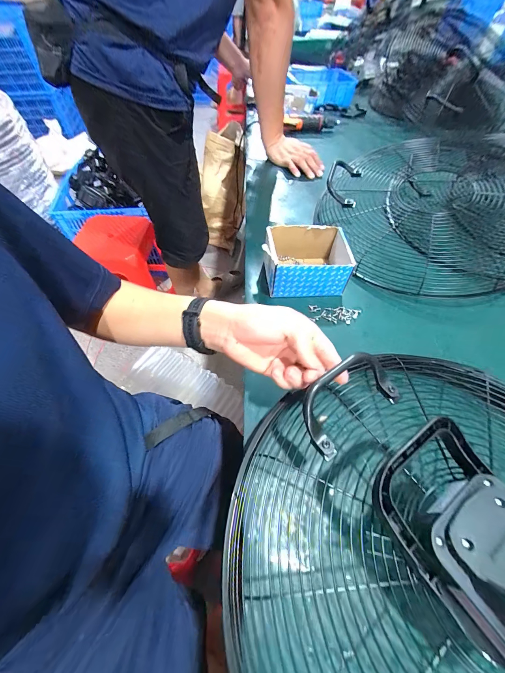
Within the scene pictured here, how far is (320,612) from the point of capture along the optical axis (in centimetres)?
25.7

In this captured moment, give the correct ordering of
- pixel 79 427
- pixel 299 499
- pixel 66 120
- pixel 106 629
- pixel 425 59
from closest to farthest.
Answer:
pixel 79 427 < pixel 299 499 < pixel 106 629 < pixel 425 59 < pixel 66 120

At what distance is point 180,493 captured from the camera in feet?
1.40

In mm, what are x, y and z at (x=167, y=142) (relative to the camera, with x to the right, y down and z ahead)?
(-204, -464, 635)

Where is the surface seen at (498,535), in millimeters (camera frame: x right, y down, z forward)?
(184, 148, 199)

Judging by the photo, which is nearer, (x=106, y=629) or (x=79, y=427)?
(x=79, y=427)

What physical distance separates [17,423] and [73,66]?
0.69m

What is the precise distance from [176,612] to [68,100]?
9.510 ft

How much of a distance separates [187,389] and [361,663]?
516mm

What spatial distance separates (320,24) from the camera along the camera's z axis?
162.8 cm

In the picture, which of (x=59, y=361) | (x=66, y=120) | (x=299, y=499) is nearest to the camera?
(x=59, y=361)

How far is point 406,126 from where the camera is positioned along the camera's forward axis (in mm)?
849

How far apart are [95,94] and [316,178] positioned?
1.704 feet

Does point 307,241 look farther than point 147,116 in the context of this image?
No

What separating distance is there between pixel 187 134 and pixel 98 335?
0.57m

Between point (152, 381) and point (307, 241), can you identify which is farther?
point (152, 381)

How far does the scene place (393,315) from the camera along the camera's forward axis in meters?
0.45

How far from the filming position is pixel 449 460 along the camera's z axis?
0.26m

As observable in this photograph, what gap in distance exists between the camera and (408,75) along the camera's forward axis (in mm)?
847

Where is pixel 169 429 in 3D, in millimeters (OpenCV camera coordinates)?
(-137, 154, 442)

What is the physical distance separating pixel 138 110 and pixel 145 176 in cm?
13.5

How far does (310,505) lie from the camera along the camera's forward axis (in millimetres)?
301

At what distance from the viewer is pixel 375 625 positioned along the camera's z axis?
0.25 m
